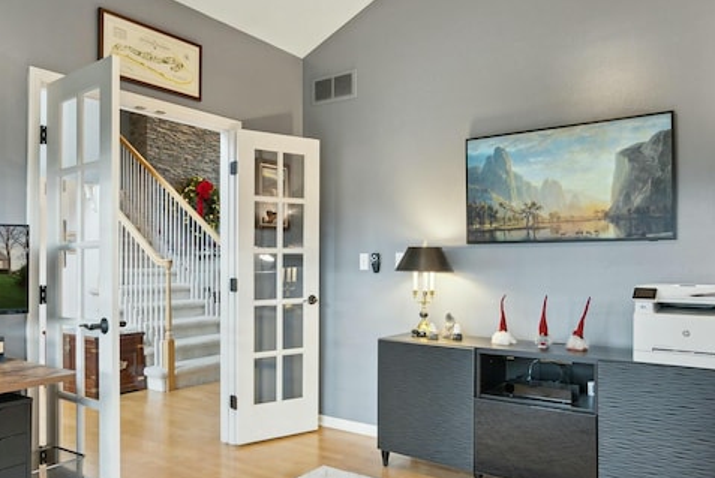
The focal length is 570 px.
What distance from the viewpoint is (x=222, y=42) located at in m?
4.01

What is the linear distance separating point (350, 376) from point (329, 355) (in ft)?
0.80

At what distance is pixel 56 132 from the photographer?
9.20ft

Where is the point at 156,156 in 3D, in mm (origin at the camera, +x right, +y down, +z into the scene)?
(-2794, -1144, 7951)

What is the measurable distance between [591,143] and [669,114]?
1.32 ft

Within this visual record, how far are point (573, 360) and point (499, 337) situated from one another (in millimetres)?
461

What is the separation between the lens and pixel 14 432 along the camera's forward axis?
216cm

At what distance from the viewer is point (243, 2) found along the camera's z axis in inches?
154

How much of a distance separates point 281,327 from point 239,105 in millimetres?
1622

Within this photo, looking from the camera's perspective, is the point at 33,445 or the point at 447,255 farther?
the point at 447,255

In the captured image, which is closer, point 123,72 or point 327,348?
point 123,72

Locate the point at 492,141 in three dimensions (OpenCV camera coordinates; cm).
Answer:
(85, -61, 365)

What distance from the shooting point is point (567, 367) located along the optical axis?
3.25m

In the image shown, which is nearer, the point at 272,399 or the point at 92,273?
the point at 92,273

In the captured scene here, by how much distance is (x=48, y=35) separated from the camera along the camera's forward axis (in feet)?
9.67

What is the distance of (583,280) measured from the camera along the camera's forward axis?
10.9 ft

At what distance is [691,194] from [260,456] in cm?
297

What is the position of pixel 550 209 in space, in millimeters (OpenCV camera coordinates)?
(1144, -176, 3423)

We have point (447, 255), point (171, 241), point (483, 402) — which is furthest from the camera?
point (171, 241)

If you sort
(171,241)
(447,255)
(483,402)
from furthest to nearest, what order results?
(171,241) → (447,255) → (483,402)

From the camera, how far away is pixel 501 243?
3.62 m

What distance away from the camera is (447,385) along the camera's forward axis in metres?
3.30

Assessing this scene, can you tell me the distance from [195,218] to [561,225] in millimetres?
4557
